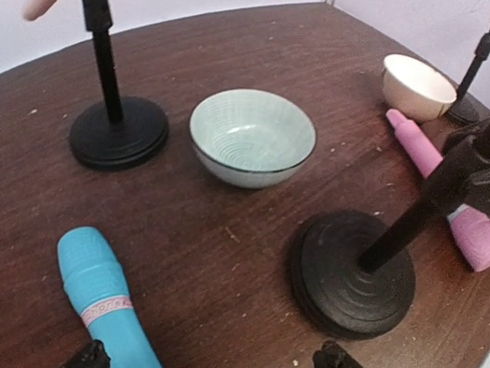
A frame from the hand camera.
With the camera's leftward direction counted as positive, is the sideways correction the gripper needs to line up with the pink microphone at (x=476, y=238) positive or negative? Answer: negative
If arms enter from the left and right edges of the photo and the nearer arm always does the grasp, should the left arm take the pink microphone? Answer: no
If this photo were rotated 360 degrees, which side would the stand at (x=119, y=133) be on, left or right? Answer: left
